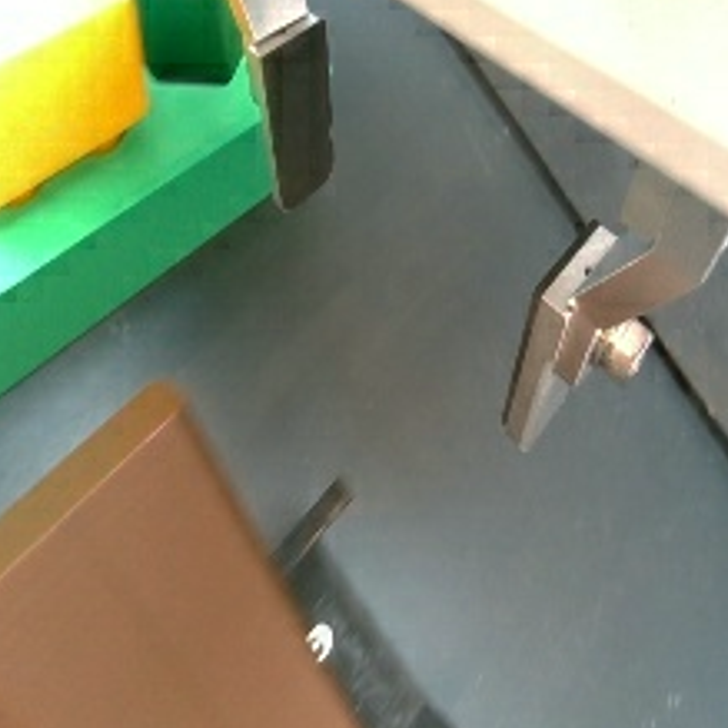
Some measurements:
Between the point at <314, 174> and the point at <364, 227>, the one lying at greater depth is the point at <364, 227>.
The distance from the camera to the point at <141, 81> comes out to 17.8 centimetres.
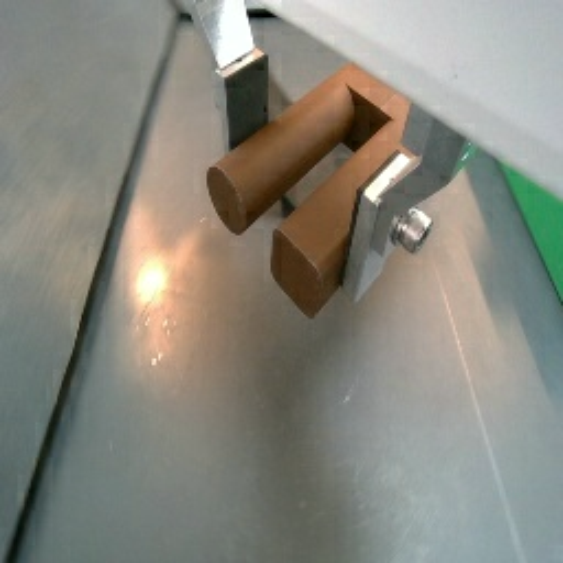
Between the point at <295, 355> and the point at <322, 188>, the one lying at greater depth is the point at <295, 355>.
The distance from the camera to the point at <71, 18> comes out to 31.8 centimetres.
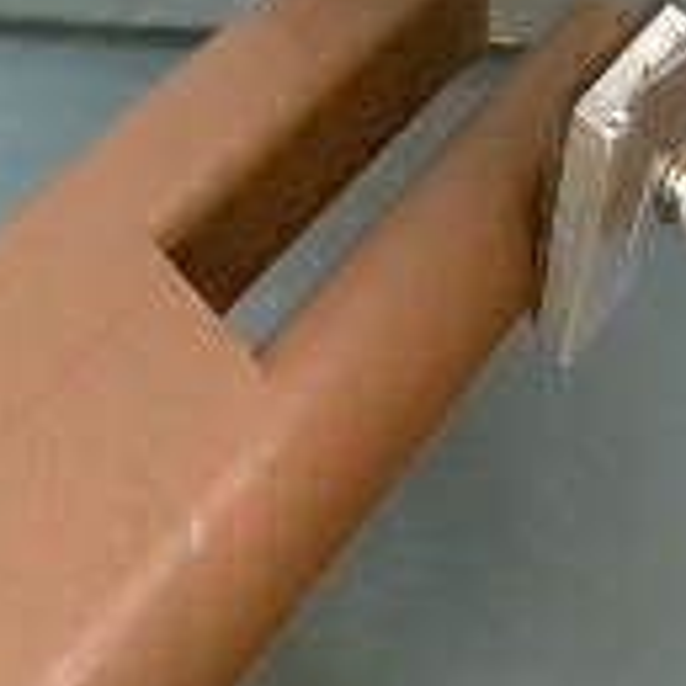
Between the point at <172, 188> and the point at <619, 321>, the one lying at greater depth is the point at <619, 321>.
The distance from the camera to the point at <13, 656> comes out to 9.6 centimetres.
